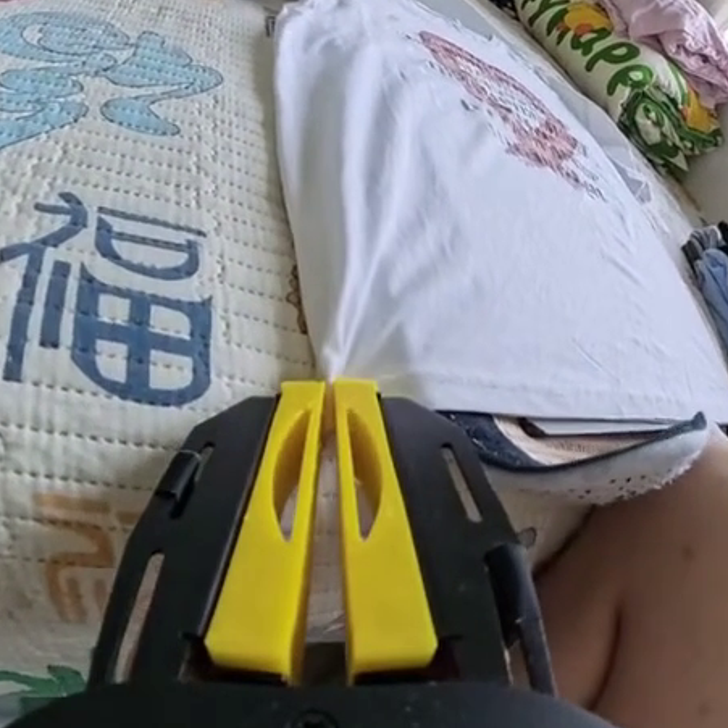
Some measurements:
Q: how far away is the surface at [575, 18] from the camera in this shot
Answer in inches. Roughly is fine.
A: Estimated at 62 in.
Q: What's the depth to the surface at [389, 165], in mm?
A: 348 mm, roughly.
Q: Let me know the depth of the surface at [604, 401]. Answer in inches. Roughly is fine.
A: It's about 13 in away.
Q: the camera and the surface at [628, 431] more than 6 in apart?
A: yes
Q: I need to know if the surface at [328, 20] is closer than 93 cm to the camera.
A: yes
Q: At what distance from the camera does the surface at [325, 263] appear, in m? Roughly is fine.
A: I'd say 0.26 m.
